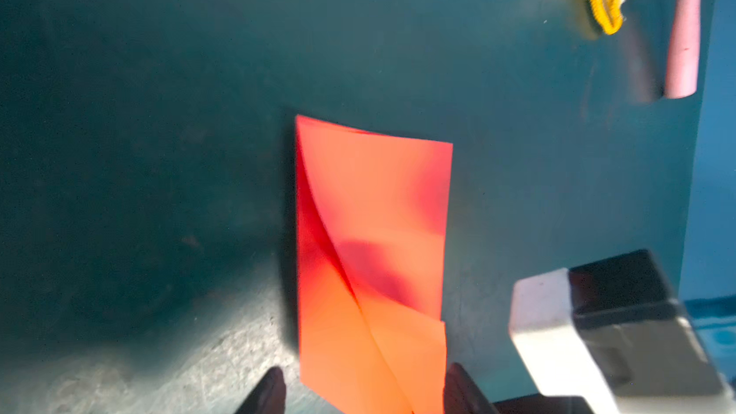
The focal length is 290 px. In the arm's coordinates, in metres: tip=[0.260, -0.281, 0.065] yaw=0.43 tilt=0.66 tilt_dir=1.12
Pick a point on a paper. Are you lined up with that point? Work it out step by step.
Paper: at (373, 183)
Where the gripper would land if lowered vertically: (303, 301)
Offset right in the image: about 0.038 m
Offset up in the image: about 0.051 m
Image right, in the arm's axes = (cos(yaw), sin(yaw)) = (cos(0.43), sin(0.43)) = (0.909, 0.417)
Image up, in the arm's axes = (-sin(yaw), cos(yaw)) = (-0.417, 0.909)
Move = offset right * image right + offset up * image up = 0.038 * (0.909, 0.417) + 0.051 * (-0.417, 0.909) = (0.013, 0.062) m
Goal = tip + move = (0.260, -0.281) + (0.013, 0.062) = (0.273, -0.219) m
Distance to move = sqrt(0.013^2 + 0.062^2) = 0.063 m
Lined up (within 0.02 m)? 0.063 >= 0.02, so no
